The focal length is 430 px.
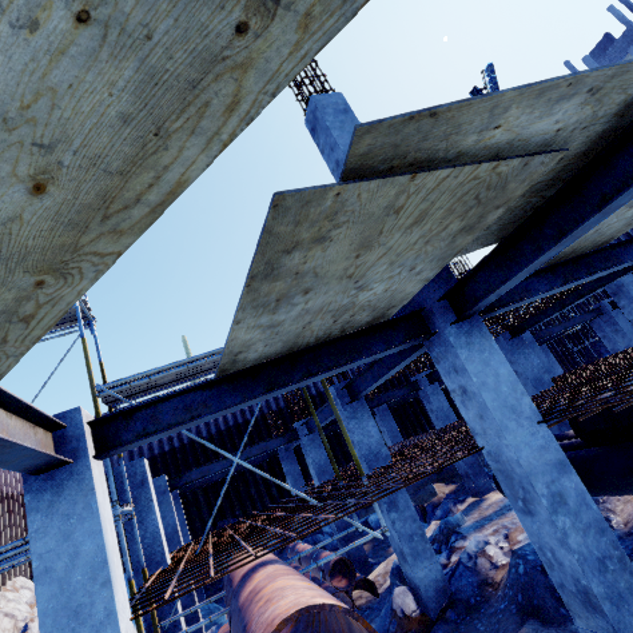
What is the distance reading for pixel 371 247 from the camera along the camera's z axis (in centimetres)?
335

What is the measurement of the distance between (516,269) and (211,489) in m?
21.3

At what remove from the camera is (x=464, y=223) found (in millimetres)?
3691

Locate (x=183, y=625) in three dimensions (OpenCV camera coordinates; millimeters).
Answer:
(-2472, 5591, 8334)

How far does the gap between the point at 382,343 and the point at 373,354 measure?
1.07ft

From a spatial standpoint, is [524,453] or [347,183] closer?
[347,183]

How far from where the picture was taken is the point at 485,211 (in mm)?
3635

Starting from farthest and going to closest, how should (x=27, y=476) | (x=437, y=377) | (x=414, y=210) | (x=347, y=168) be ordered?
(x=437, y=377), (x=27, y=476), (x=414, y=210), (x=347, y=168)

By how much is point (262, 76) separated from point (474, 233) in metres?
3.05

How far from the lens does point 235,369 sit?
502 centimetres

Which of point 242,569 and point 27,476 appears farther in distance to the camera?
point 242,569

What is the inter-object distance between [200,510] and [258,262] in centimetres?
2225

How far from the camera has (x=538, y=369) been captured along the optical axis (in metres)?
11.9

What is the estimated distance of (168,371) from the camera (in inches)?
310

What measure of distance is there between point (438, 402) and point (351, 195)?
14983 mm

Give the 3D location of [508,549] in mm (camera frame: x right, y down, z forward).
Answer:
(3955, 4776, 9804)

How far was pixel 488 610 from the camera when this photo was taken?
8481 mm

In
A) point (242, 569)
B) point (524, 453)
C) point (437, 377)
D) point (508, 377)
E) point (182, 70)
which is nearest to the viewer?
point (182, 70)

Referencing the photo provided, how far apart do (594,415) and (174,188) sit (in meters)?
7.47

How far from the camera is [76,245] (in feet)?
6.21

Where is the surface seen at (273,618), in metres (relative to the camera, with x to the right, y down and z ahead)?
(-0.41, 2.70, 4.16)

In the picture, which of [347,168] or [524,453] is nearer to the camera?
[347,168]

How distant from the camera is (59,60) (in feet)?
3.69
